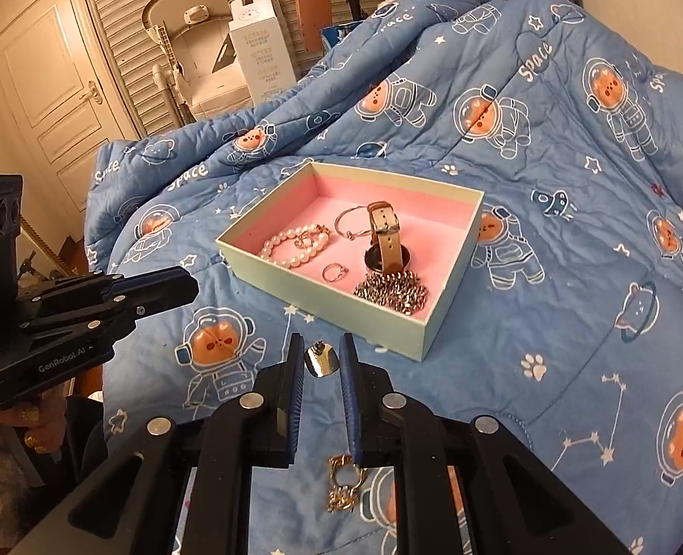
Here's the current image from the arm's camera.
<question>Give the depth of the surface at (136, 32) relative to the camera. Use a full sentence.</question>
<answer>The surface at (136, 32) has a depth from the camera of 828 mm.</answer>
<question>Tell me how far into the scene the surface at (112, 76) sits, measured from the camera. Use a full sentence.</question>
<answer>The surface at (112, 76) is at a depth of 936 mm.</answer>
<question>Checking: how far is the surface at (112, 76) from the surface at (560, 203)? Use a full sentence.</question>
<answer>The Euclidean distance from the surface at (112, 76) to the surface at (560, 203) measures 1782 mm.</answer>
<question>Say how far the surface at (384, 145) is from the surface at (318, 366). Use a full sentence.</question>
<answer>Measured in 3D, the distance from the surface at (384, 145) to the surface at (318, 366) is 368 mm.</answer>
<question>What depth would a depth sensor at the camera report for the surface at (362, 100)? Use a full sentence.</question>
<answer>Measured from the camera, the surface at (362, 100) is 377 mm away.</answer>
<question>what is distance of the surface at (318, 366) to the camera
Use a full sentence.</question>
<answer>The picture puts the surface at (318, 366) at a depth of 117 mm.</answer>
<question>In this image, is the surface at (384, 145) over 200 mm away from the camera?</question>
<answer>yes</answer>
